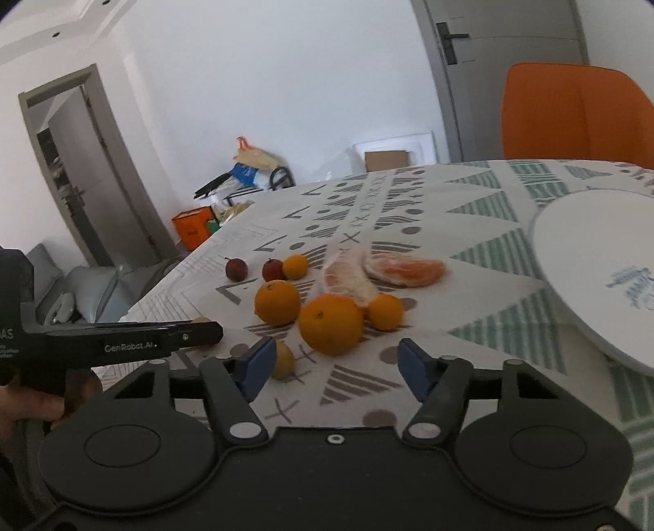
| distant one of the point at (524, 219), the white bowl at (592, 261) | the point at (524, 219) |
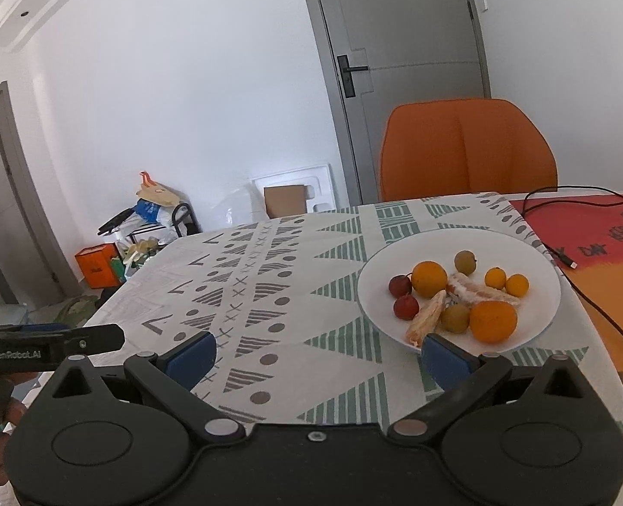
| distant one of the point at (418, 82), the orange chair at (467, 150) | the point at (418, 82) |
